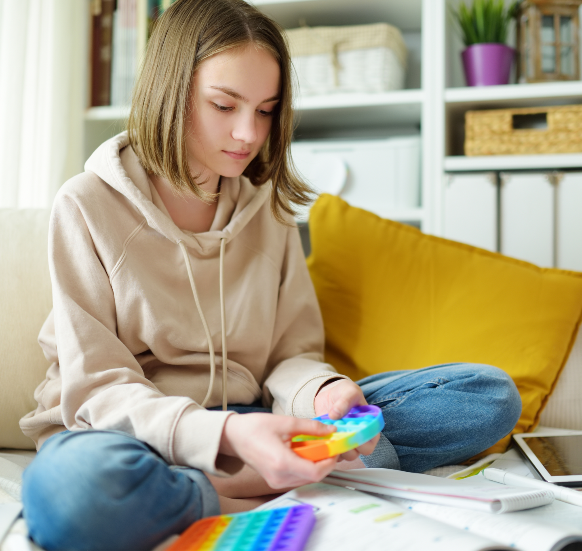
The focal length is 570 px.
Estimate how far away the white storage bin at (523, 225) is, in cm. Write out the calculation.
Endpoints: (527, 173), (526, 260)
True span ≈ 20.5 cm
Span in the image = √((527 − 526)² + (260 − 173)²) = 87 px
Distance = focal length × true span / span in the image = 570 × 20.5 / 87 = 134.3 cm
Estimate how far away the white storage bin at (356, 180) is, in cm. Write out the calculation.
Endpoints: (294, 161), (420, 161)
True span ≈ 31.8 cm
Span in the image = 420 − 294 = 126 px
Distance = focal length × true span / span in the image = 570 × 31.8 / 126 = 143.9 cm
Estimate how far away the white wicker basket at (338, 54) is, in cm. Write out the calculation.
Endpoints: (292, 61), (406, 56)
True span ≈ 28.6 cm
Span in the image = √((406 − 292)² + (61 − 56)²) = 114 px
Distance = focal length × true span / span in the image = 570 × 28.6 / 114 = 143.0 cm
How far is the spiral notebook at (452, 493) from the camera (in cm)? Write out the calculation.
Endpoints: (331, 471), (541, 504)
True span ≈ 22.7 cm
Span in the image = √((541 − 331)² + (504 − 471)²) = 213 px
Distance = focal length × true span / span in the image = 570 × 22.7 / 213 = 60.7 cm
